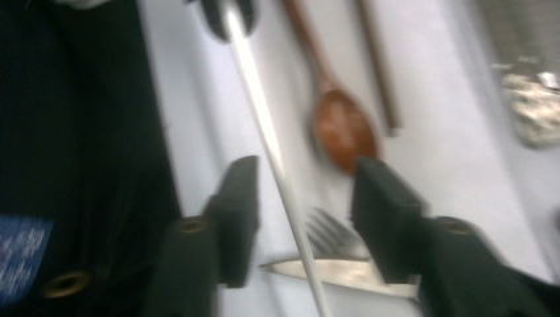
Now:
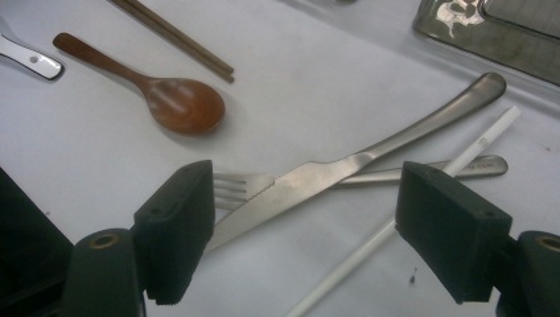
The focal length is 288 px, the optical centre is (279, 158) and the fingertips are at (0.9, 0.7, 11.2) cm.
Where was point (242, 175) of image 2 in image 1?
[350, 232]
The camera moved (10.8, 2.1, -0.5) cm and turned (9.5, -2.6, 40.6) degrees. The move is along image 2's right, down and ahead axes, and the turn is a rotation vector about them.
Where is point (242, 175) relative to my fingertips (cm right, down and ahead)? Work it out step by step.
Match in image 1: (350, 232)
Lens distortion: small
Without the rotation = (350, 232) rotated by (-9.5, 2.6, -40.6) degrees = (416, 209)
Shift in x = 416 - 242 = 174 px
Pixels from centre = 416 - 279 = 137 px
Depth = (focal length × move right - pixels from centre × move ahead) / shift = (288 × 10.8 - 137 × (-0.5)) / 174 = (3110.4 - (-68.5)) / 174 = 3178.9 / 174 = 18.3 cm
Right of the camera = (x - centre x) × depth / focal length = (242 - 279) × 18.3 / 288 = -2.4 cm
Down from the camera = (y - centre y) × depth / focal length = (175 - 158) × 18.3 / 288 = 1.1 cm
From the fingertips = (right, down, depth) - fingertips = (-2.4, 1.1, 18.3) - (0.9, 0.7, 11.2) = (-3.3, 0.4, 7.1) cm
Would the fingertips close on that exact spot? no
